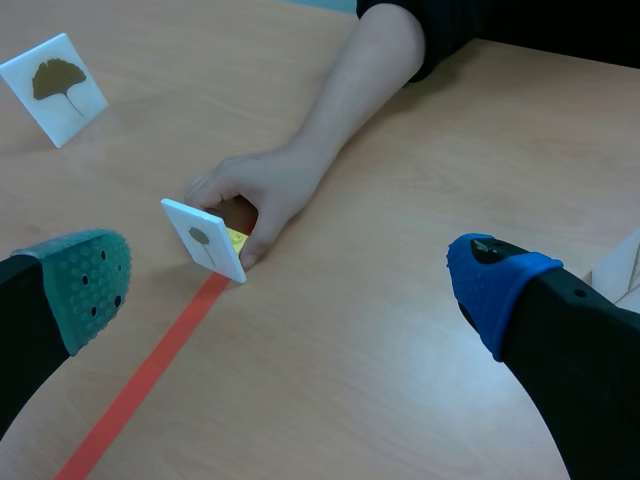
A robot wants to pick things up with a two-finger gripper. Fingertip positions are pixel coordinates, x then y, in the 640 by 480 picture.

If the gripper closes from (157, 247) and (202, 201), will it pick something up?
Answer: Yes

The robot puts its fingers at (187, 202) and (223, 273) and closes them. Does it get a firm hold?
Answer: Yes

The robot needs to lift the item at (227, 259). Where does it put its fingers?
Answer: [[183, 259], [221, 210]]

